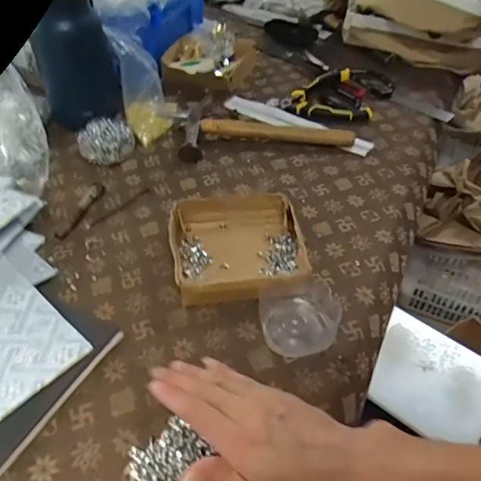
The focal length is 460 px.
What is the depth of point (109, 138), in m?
0.624
